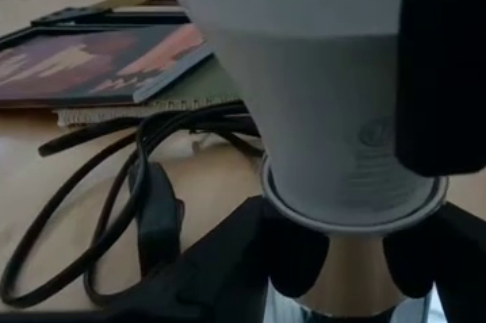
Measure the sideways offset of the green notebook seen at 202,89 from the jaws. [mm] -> 81 millimeters to the left.
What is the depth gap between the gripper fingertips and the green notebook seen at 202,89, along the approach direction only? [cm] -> 18.6 centimeters.
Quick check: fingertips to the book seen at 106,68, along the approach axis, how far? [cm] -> 22.4 centimeters.
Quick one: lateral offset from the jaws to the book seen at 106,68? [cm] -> 16.1 centimeters to the left.
